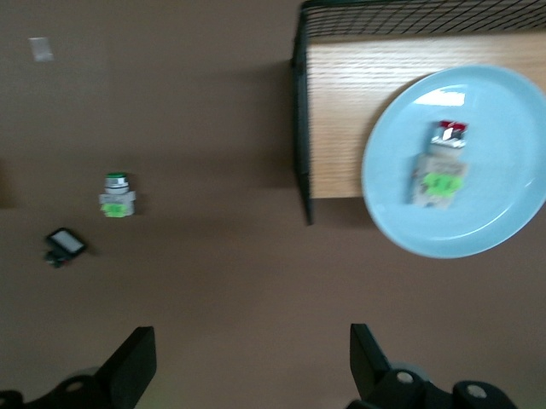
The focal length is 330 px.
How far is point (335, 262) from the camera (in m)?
0.54
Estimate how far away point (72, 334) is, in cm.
58.8
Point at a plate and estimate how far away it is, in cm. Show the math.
Location: (501, 106)
Opposite edges: (453, 68), (453, 257)
Size in pixels = 257 - 68 = 189 px
True size ~ 18.4 cm
Distance from the camera = focal length * true size / size in pixels = 330 * 18.4 / 189 = 32.1 cm
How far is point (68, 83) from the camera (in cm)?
46.6
